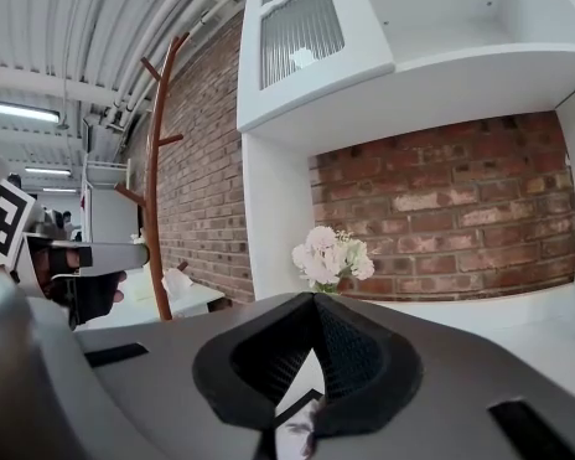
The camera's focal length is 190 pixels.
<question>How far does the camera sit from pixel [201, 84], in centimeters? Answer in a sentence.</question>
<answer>The distance between the lens and pixel [201, 84] is 104.1 centimetres.</answer>
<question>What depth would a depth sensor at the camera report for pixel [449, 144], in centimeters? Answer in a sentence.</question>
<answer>The estimated depth of pixel [449, 144] from the camera is 34.7 centimetres.</answer>
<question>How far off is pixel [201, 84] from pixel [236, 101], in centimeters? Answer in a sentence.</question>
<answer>From pixel [236, 101] to pixel [201, 84] it is 54.3 centimetres.</answer>
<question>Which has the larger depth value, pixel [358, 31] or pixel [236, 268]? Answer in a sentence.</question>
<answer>Comparing how far pixel [358, 31] and pixel [236, 268] are from the camera, the farther is pixel [236, 268].</answer>
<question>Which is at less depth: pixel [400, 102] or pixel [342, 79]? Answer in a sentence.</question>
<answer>Measured from the camera, the closer of pixel [400, 102] and pixel [342, 79] is pixel [342, 79].</answer>
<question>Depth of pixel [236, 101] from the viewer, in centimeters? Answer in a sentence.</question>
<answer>Judging by eye, pixel [236, 101] is 81.5 centimetres from the camera.</answer>
